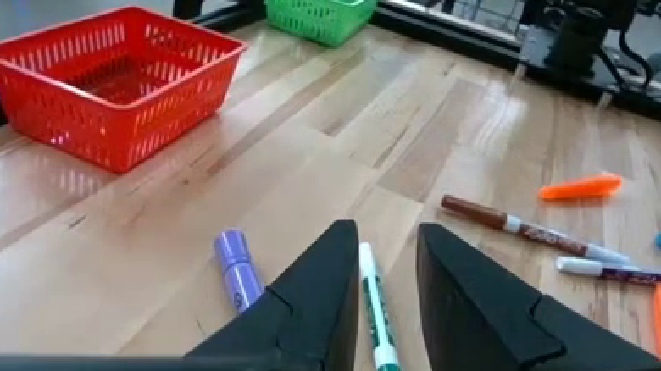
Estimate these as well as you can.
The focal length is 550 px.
If the robot picked up the red-orange marker located at (599, 185), would it need to carry it left or right to reach the green marker located at (387, 365)?
left

If the gripper wants to line up with the red basket located at (112, 80), which way should it move laterally?
left

Does the red-orange marker located at (599, 185) lie farther from the camera than the green marker located at (387, 365), or closer to it?
farther

